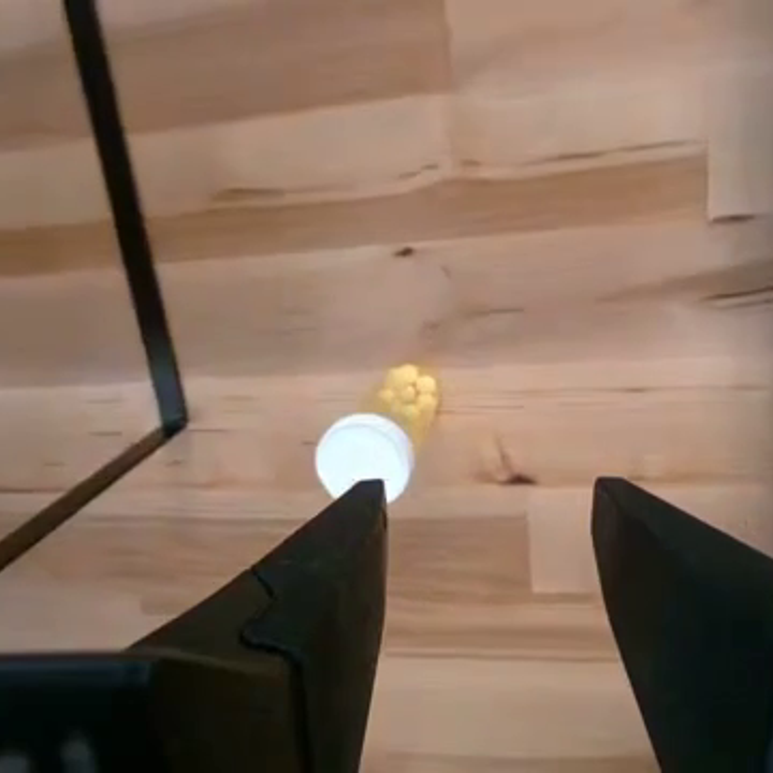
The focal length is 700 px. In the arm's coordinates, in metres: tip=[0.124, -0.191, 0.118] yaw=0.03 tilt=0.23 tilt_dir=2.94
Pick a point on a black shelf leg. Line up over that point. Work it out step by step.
Black shelf leg: pixel (132, 237)
Going straight down, the gripper lands at: (557, 323)
Offset right in the image ≈ -0.151 m
Offset up in the image ≈ 0.027 m
Image right, in the arm's axes = (cos(yaw), sin(yaw)) = (cos(0.03), sin(0.03)) = (1.000, 0.030)
Image up, in the arm's axes = (-sin(yaw), cos(yaw)) = (-0.030, 1.000)
Move = offset right · image right + offset up · image up = -0.151 · (1.000, 0.030) + 0.027 · (-0.030, 1.000) = (-0.152, 0.022) m
Goal = tip + move = (0.124, -0.191) + (-0.152, 0.022) = (-0.028, -0.169) m
Distance to move = √((-0.152)² + 0.022²) = 0.154 m
Already lined up (within 0.02 m)? 0.154 ≥ 0.02, so no
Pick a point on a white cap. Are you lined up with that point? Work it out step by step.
White cap: pixel (374, 447)
Going straight down, the gripper lands at: (557, 323)
Offset right in the image ≈ -0.044 m
Offset up in the image ≈ -0.022 m
Image right, in the arm's axes = (cos(yaw), sin(yaw)) = (cos(0.03), sin(0.03)) = (1.000, 0.030)
Image up, in the arm's axes = (-sin(yaw), cos(yaw)) = (-0.030, 1.000)
Move = offset right · image right + offset up · image up = -0.044 · (1.000, 0.030) + (-0.022) · (-0.030, 1.000) = (-0.043, -0.023) m
Goal = tip + move = (0.124, -0.191) + (-0.043, -0.023) = (0.081, -0.214) m
Distance to move = √((-0.043)² + (-0.023)²) = 0.049 m
Lined up (within 0.02 m)? 0.049 ≥ 0.02, so no
